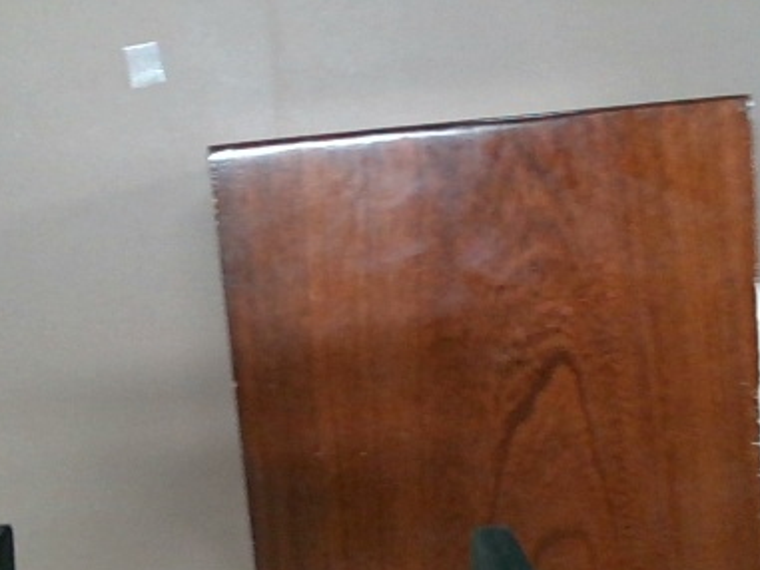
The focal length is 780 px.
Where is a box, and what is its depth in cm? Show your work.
Location: (489, 375)
Opposite edges: (243, 447), (756, 398)
Size in pixels = √((756 - 243)² + (447 - 398)²) = 515 px
Real size ≈ 24.8 cm
Depth = focal length · real size / size in pixels = 780 · 24.8 / 515 = 37.6 cm
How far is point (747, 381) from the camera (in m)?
0.369
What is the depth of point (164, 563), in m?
0.582
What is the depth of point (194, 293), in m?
0.565
